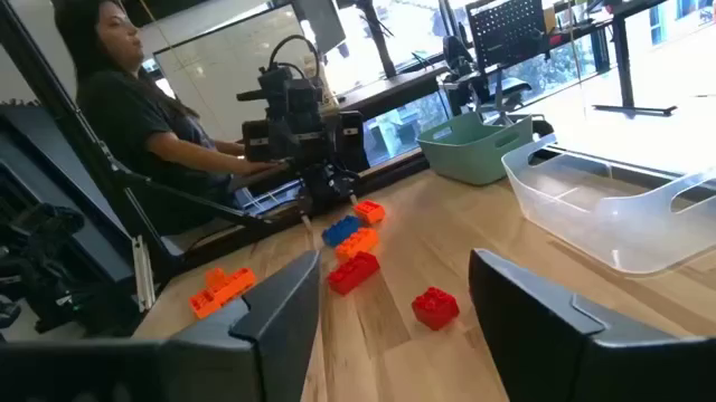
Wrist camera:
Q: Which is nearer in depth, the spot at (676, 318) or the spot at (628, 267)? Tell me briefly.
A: The spot at (676, 318) is nearer the lens.
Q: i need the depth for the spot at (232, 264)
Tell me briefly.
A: Around 69.1 centimetres.
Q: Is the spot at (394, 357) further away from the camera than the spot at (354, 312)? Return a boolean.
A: False
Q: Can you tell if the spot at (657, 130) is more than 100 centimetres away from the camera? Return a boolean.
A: True
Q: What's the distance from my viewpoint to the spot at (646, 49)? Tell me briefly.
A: Roughly 338.5 centimetres.
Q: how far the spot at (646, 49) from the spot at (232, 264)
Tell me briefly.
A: ~425.8 centimetres
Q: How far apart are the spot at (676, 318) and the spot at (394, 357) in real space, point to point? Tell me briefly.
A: Looks like 21.7 centimetres.
